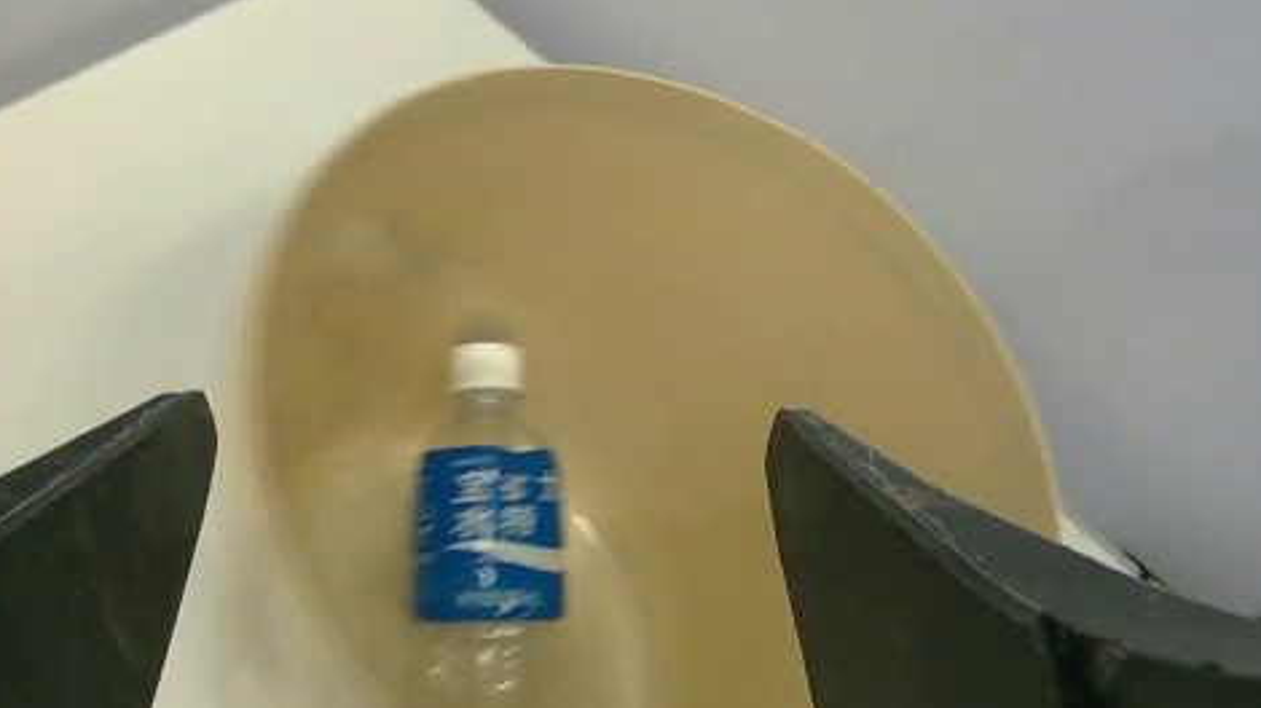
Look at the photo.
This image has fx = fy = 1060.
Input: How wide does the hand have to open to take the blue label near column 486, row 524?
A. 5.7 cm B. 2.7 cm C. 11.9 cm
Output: A.
